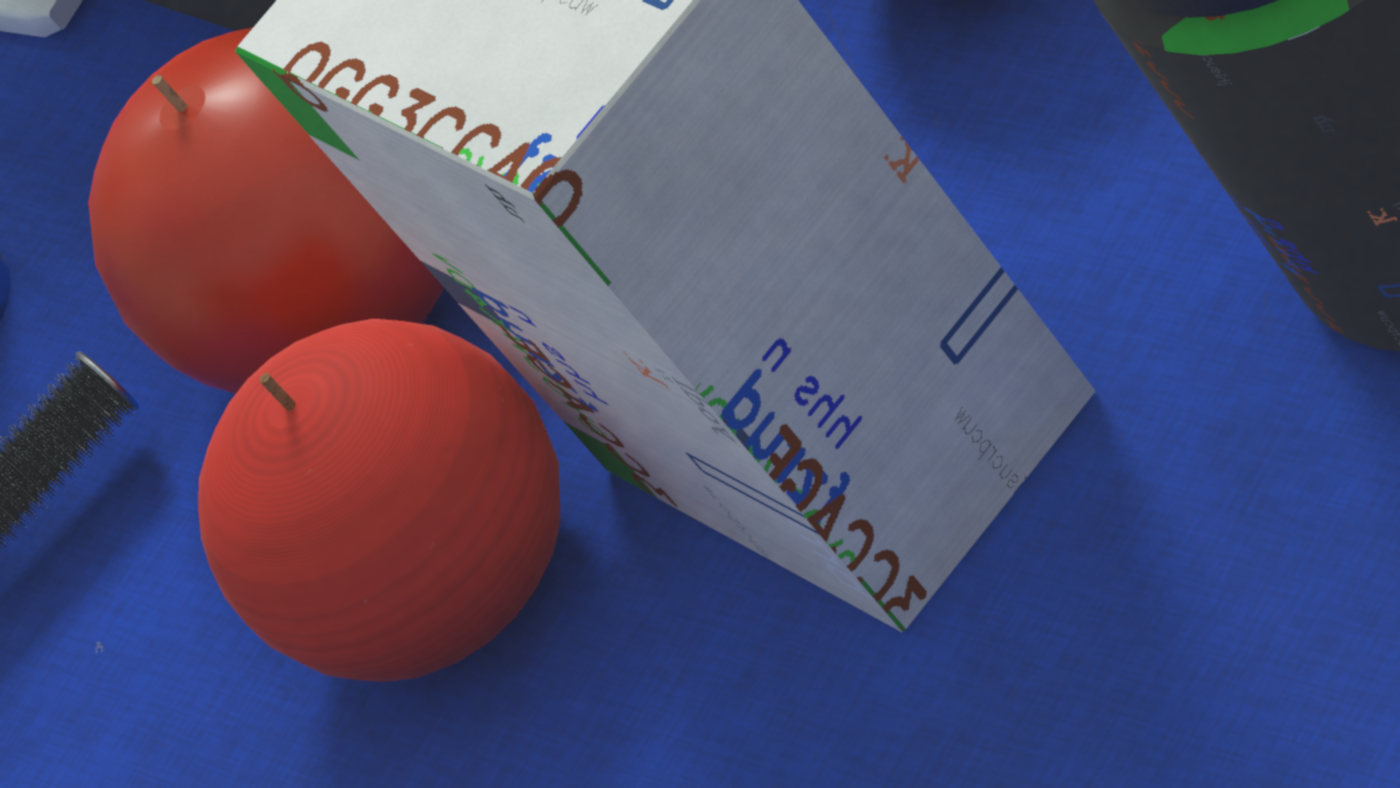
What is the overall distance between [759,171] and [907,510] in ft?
0.299

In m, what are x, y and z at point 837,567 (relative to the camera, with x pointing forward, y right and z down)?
(1.052, 0.028, 0.035)

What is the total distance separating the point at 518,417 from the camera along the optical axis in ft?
3.587

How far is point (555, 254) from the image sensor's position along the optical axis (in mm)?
988

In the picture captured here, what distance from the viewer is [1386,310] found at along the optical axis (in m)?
1.021

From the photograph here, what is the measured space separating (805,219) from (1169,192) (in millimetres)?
120

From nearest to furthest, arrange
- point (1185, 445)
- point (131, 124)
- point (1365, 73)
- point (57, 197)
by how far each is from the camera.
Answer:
point (1365, 73) → point (1185, 445) → point (131, 124) → point (57, 197)

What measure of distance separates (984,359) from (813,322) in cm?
4.9

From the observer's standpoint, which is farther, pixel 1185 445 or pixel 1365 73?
pixel 1185 445

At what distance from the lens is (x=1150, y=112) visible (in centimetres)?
111.5

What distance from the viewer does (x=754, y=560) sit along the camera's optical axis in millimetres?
1095

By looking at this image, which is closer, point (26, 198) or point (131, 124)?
point (131, 124)

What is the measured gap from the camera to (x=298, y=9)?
40.51 inches

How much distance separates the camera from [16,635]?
1.198 meters

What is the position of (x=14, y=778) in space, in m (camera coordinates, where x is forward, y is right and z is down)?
(1.170, -0.153, 0.086)

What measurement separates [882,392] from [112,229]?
20.8cm

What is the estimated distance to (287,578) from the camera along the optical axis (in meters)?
1.079

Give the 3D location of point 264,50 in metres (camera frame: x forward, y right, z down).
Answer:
(1.027, -0.085, -0.067)

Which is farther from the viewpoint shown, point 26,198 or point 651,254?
point 26,198

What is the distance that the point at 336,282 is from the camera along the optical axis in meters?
1.143

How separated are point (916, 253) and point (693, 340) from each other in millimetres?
56

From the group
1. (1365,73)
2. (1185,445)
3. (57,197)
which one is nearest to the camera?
(1365,73)

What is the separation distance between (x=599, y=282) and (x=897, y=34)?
0.673 feet
